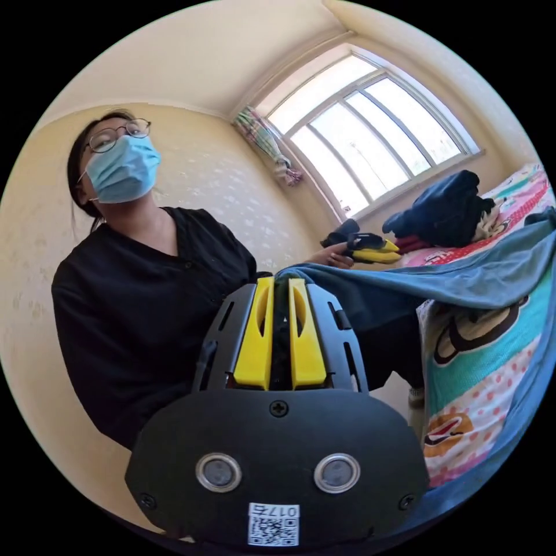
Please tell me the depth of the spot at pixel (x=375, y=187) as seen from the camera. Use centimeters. 130.2
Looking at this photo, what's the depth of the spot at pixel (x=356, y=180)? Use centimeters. 137.1
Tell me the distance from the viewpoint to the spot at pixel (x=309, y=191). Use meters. 1.509
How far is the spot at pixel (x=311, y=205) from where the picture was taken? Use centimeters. 156.0
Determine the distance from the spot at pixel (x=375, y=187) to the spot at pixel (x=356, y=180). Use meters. 0.212
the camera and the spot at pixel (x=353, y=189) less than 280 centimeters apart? Yes.
